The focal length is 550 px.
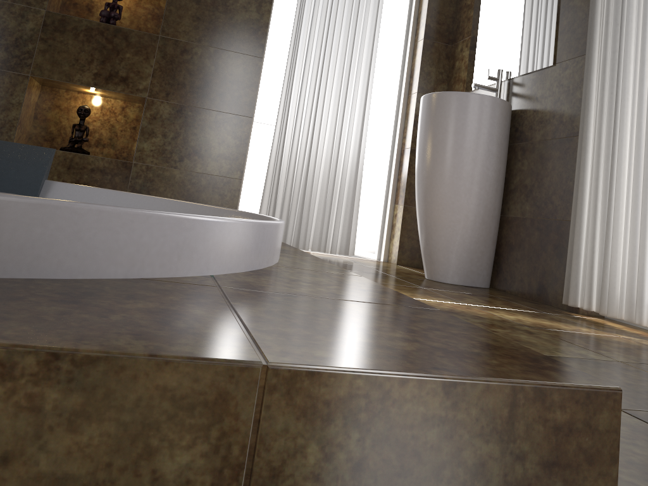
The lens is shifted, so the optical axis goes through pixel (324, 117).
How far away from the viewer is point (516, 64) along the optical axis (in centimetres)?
282

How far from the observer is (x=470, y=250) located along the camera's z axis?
256cm

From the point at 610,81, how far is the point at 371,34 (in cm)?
153

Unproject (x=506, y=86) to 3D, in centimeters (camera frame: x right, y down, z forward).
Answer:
(96, -16, 288)

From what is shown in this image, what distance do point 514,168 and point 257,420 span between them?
97.9 inches

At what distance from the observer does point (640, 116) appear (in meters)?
1.97

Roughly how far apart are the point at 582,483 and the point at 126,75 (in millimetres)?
2860

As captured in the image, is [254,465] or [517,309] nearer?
[254,465]

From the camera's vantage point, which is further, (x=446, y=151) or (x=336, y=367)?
(x=446, y=151)

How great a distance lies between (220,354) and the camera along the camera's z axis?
1.36ft

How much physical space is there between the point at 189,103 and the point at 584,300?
6.99 feet

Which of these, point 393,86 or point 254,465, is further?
point 393,86

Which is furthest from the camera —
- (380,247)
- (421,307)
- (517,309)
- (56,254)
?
(380,247)

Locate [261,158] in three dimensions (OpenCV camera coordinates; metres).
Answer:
(-0.64, 0.42, 5.61)

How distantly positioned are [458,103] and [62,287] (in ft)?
7.36

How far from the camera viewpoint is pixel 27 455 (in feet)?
1.18

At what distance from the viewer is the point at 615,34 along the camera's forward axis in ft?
7.07

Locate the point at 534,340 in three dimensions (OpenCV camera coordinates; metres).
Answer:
(0.54, 0.57, 1.39)

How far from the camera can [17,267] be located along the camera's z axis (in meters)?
0.59

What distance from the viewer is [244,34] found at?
3183 mm

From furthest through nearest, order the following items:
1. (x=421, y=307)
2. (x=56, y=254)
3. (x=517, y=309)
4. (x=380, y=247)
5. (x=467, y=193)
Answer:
(x=380, y=247), (x=467, y=193), (x=517, y=309), (x=421, y=307), (x=56, y=254)

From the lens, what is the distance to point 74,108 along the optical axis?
313 cm

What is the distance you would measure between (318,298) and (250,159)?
488cm
